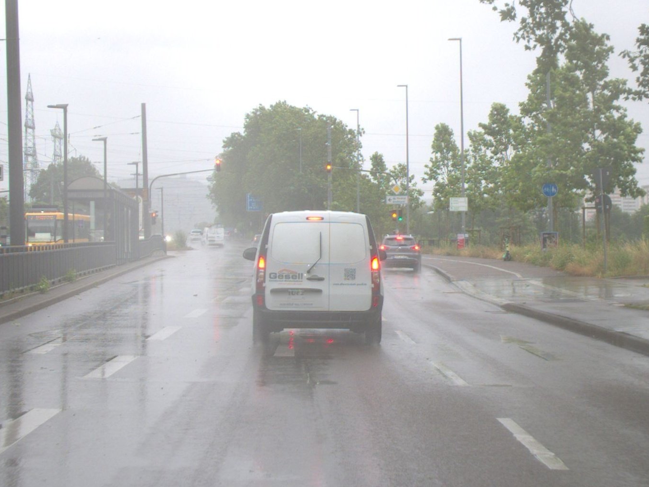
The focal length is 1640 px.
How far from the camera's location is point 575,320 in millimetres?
27354

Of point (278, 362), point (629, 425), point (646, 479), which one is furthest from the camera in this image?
point (278, 362)

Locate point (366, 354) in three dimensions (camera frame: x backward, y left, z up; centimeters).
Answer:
(-2061, -53, -139)

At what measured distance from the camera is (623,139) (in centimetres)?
5627

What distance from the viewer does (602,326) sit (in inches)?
986

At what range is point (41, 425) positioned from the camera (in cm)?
1228

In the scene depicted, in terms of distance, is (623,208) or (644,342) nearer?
(644,342)

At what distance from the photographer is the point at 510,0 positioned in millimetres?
31271

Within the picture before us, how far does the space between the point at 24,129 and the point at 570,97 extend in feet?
87.3

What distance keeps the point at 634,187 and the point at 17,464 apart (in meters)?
49.2

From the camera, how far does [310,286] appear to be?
68.5ft

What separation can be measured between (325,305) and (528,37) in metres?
12.3

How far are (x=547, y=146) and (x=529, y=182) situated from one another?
5.40ft

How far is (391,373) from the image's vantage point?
689 inches

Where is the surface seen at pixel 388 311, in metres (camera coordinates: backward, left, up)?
(-20.86, -0.82, -0.86)

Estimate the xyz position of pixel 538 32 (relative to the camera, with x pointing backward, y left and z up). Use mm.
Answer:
(-31459, -4123, 4035)

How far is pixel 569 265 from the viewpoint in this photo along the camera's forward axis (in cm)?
5388

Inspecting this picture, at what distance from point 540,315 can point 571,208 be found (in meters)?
34.5

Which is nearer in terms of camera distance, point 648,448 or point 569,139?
point 648,448

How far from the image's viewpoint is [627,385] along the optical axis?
16.5m

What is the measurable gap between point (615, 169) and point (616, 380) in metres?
32.0

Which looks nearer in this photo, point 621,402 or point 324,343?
point 621,402

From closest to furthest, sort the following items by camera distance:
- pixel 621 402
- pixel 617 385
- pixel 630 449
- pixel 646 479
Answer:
1. pixel 646 479
2. pixel 630 449
3. pixel 621 402
4. pixel 617 385
